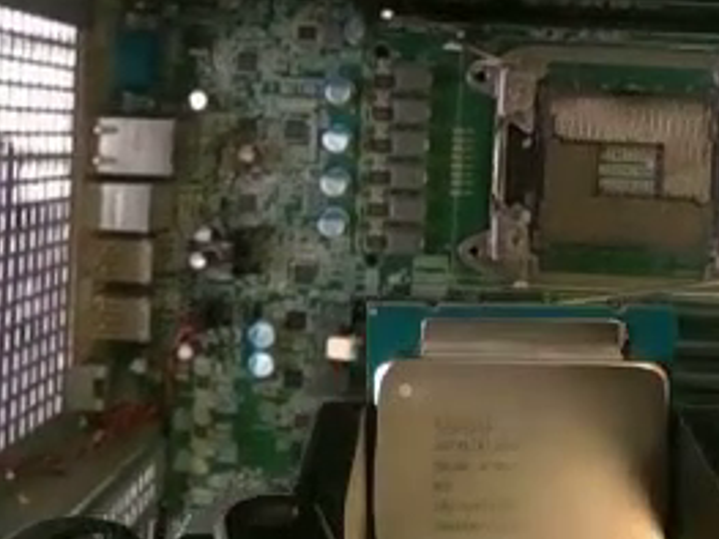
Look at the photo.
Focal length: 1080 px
Which would the camera see as farther away: the cpu at (523, 488) or the spot at pixel (654, 187)? Answer in a sentence.
Of the cpu at (523, 488) and the spot at pixel (654, 187), the camera is farther from the spot at pixel (654, 187).
How far is the spot at pixel (652, 86) from where the picture was taken? Answer in a sentence.
The spot at pixel (652, 86) lies at roughly 33.4 cm from the camera.
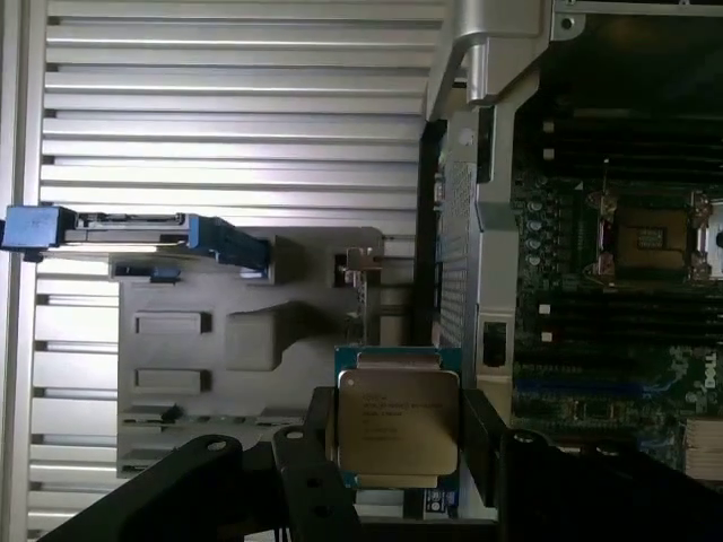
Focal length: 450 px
Which would the camera see as farther away: the cpu at (398, 419) or the spot at pixel (57, 287)? Answer in a sentence.
Of the cpu at (398, 419) and the spot at pixel (57, 287), the camera is farther from the spot at pixel (57, 287).
How far is the spot at pixel (459, 18) from where the picture was taken? Answer in a sentence.
The spot at pixel (459, 18) lies at roughly 20.4 cm from the camera.
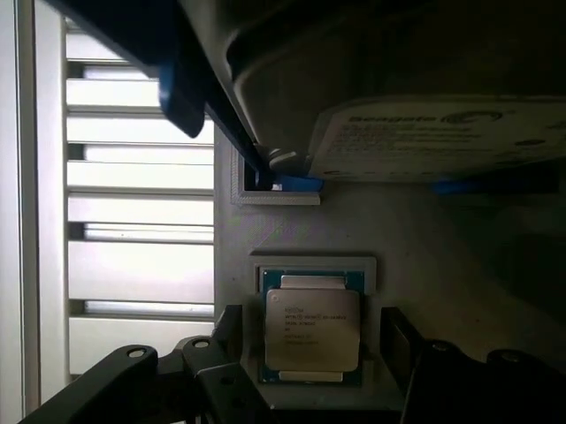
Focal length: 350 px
Which would the camera see as farther away: the spot at pixel (449, 167) or the matte pale grey plastic holder at (320, 262)? Answer in a sentence.
Of the spot at pixel (449, 167) and the matte pale grey plastic holder at (320, 262), the camera is farther from the matte pale grey plastic holder at (320, 262).
How far is the spot at pixel (45, 140) from where the picture was taken? Answer in a sentence.
The spot at pixel (45, 140) lies at roughly 17.3 cm from the camera.
